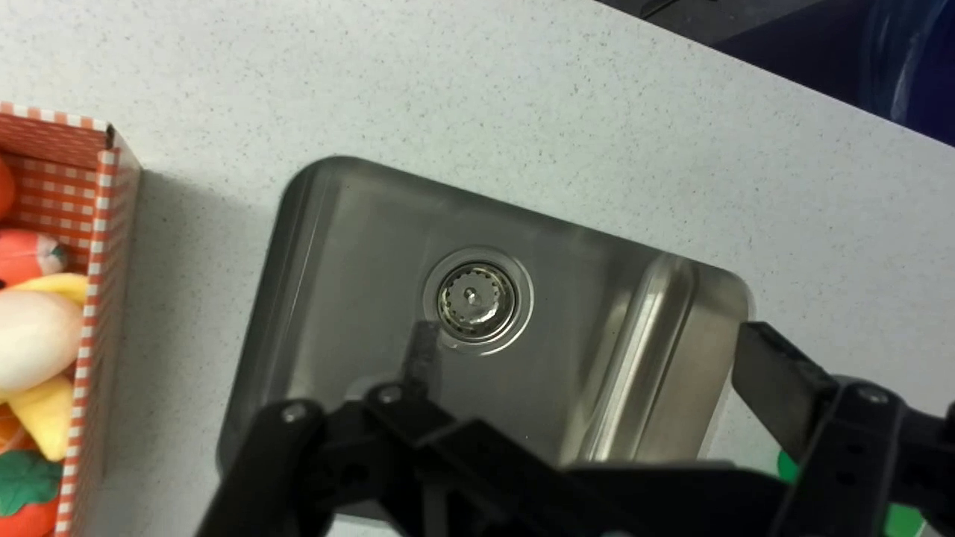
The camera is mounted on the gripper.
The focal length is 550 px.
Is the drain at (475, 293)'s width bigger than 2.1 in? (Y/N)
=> Y.
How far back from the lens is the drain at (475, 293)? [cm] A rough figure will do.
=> 58
